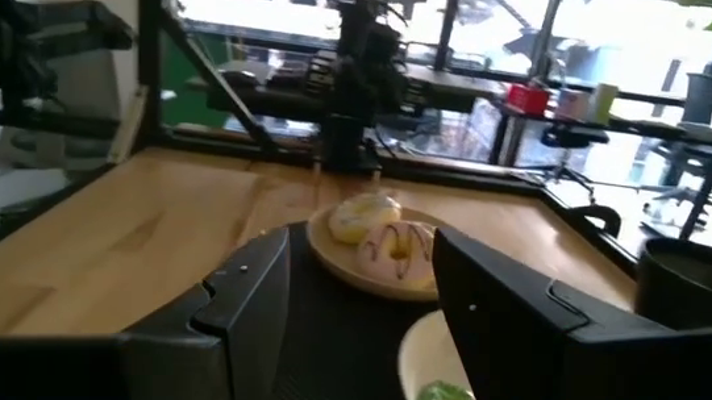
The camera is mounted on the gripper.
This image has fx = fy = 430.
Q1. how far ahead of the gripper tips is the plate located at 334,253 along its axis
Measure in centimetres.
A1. 30.8

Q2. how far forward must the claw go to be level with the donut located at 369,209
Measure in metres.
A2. 0.358

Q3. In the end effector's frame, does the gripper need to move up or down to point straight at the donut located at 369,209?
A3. down

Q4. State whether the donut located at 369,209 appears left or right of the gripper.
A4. right

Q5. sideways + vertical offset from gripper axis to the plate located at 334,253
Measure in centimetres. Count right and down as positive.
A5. [-0.3, 19.0]

